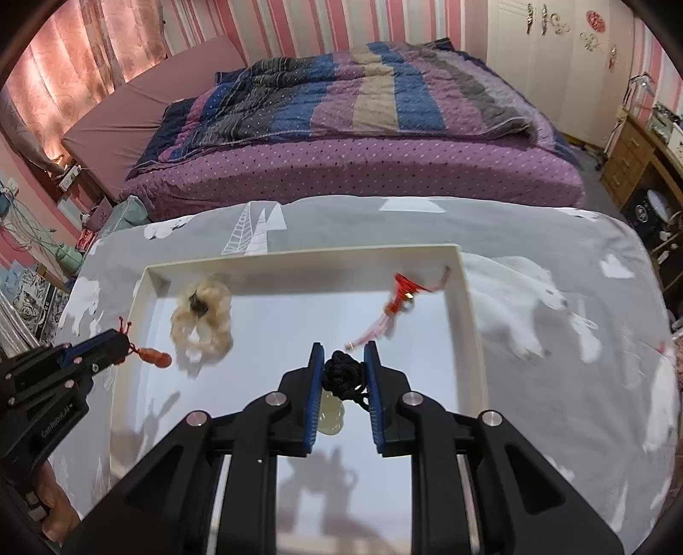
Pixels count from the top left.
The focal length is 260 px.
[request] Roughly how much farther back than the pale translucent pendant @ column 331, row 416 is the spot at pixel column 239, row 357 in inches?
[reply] 3.7 inches.
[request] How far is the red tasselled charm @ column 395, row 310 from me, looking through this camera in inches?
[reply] 8.5 inches.
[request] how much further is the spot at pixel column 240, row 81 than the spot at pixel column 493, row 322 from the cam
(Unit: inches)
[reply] 39.0 inches.
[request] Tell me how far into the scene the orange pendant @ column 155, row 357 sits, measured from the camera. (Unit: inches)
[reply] 6.4 inches.
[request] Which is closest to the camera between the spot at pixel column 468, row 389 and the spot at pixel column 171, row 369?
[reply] The spot at pixel column 468, row 389.
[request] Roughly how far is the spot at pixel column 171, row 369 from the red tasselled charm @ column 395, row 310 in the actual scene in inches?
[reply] 8.9 inches.
